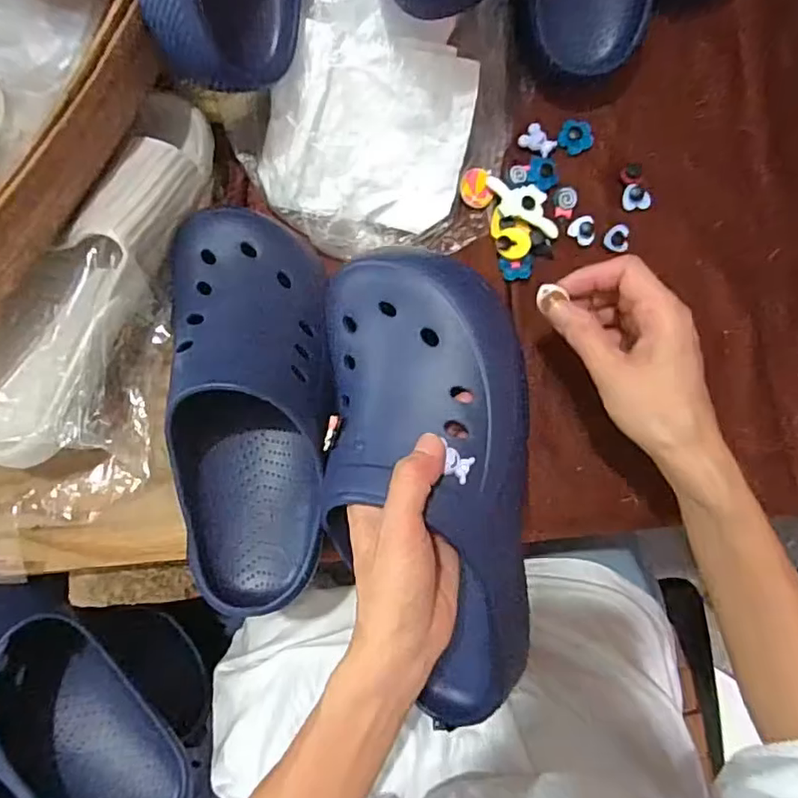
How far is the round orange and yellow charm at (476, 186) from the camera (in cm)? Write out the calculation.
Edge pixels: (476, 167), (476, 210)
Real span ≈ 3.1 cm
Span in the image = 210 - 167 = 43 px
Focal length ≈ 590 px
Distance = focal length · real span / span in the image = 590 · 3.1 / 43 = 42.5 cm
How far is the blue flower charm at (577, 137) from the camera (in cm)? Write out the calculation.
Edge pixels: (557, 138), (594, 138)
Real span ≈ 2.8 cm
Span in the image = 594 - 557 = 37 px
Distance = focal length · real span / span in the image = 590 · 2.8 / 37 = 44.6 cm
